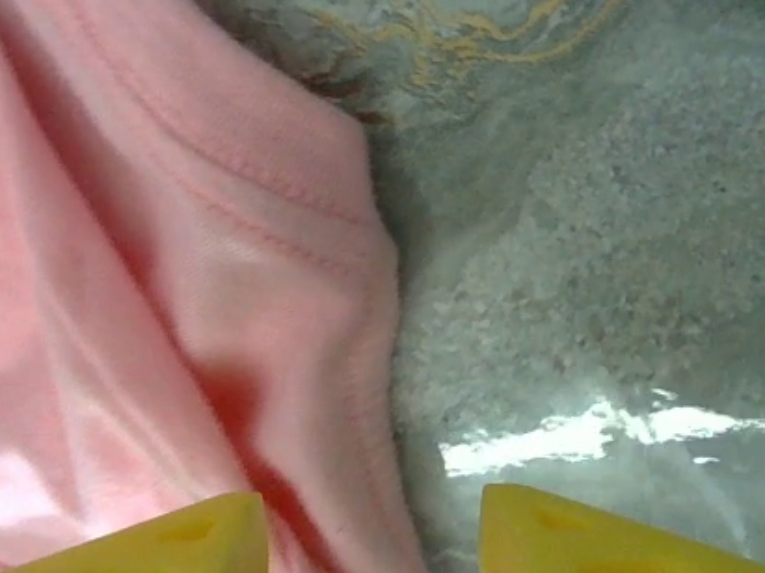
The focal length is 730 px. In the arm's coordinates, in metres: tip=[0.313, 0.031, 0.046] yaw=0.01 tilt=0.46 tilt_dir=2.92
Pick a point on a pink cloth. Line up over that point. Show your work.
Pink cloth: pixel (84, 257)
Where the gripper would land: (455, 402)
Offset right in the image ≈ -0.058 m
Offset up in the image ≈ 0.025 m
Image right, in the arm's axes = (cos(yaw), sin(yaw)) = (cos(0.01), sin(0.01)) = (1.000, 0.010)
Image up, in the arm's axes = (-sin(yaw), cos(yaw)) = (-0.010, 1.000)
Move = offset right * image right + offset up * image up = -0.058 * (1.000, 0.010) + 0.025 * (-0.010, 1.000) = (-0.058, 0.024) m
New position = tip + move = (0.313, 0.031) + (-0.058, 0.024) = (0.255, 0.055) m
Length of the move = sqrt((-0.058)^2 + 0.024^2) = 0.063 m
Lined up before the move (within 0.02 m)? 0.063 >= 0.02, so no
